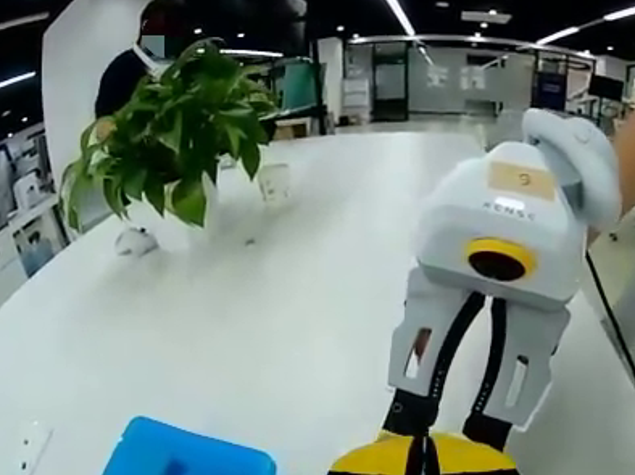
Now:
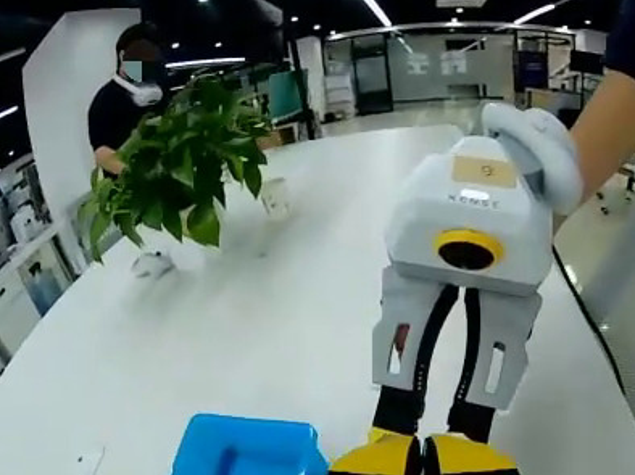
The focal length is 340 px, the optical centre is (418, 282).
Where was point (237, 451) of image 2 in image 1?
[185, 467]
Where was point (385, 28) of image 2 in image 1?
[408, 36]
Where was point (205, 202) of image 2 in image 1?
[193, 175]
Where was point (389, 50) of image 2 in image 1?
[409, 60]
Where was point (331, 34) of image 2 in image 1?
[353, 37]
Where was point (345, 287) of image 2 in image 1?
[338, 285]
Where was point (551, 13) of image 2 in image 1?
[574, 36]
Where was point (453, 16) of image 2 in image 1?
[477, 31]
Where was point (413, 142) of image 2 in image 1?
[429, 147]
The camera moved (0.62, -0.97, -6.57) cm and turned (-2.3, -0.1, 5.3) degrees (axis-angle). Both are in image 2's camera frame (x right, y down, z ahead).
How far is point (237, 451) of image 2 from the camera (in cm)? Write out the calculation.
Match in image 1: (185, 467)
Lens distortion: too large to triangulate
Depth by eye ≈ 25.3 cm
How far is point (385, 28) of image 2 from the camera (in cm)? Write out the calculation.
Match in image 1: (408, 36)
Lens distortion: too large to triangulate
Depth by eye ≈ 495.5 cm
